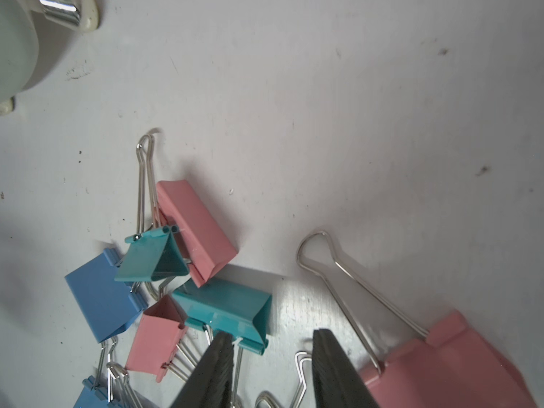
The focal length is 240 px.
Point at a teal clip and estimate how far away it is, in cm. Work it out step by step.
Position in the image: (223, 307)
Edges: (174, 290), (268, 325)
Span in pixels = sqrt((268 - 174)^2 + (325 - 290)^2) = 100 px
Real span ≈ 5.0 cm
Distance from the camera = focal length * real span / span in pixels = 240 * 5.0 / 100 = 12.0 cm
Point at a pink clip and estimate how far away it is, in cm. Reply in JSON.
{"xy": [448, 365], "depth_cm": 8.5}
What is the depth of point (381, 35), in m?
0.086
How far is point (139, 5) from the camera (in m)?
0.136
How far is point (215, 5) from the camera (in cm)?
11.5
